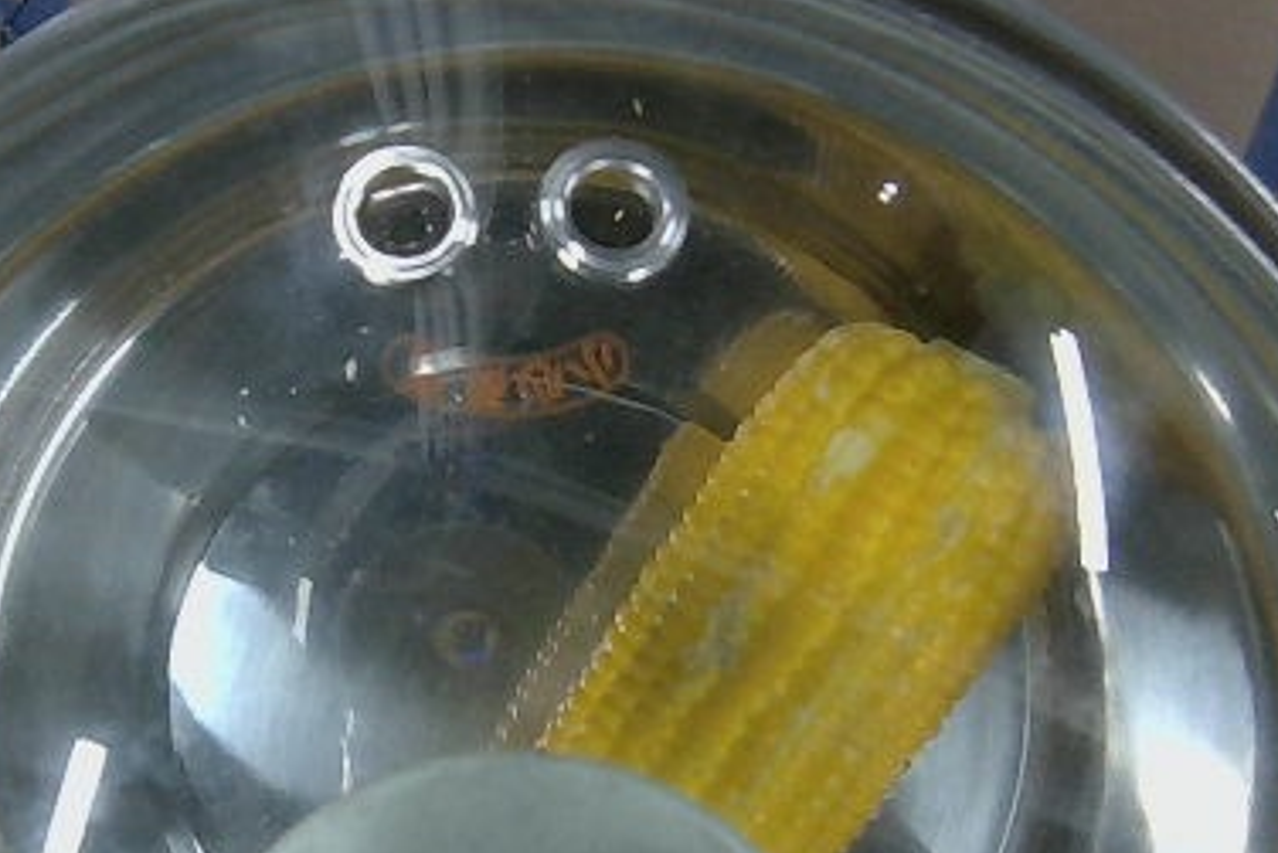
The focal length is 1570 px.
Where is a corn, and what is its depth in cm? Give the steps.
Pixel: (841, 599)
Edge pixels: (691, 500), (963, 692)
Apparent size = √((963 - 691)² + (692 - 500)²) = 333 px
Actual size ≈ 5.1 cm
Distance = focal length × actual size / apparent size = 1570 × 5.1 / 333 = 24.0 cm
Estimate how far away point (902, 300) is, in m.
0.240
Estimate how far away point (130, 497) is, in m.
0.260
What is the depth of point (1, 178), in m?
0.202
